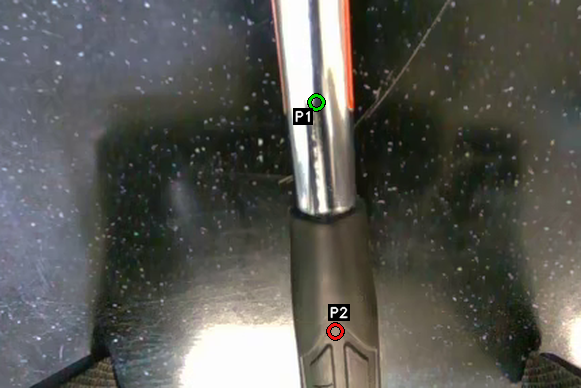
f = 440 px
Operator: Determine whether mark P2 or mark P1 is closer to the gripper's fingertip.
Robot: Mark P2
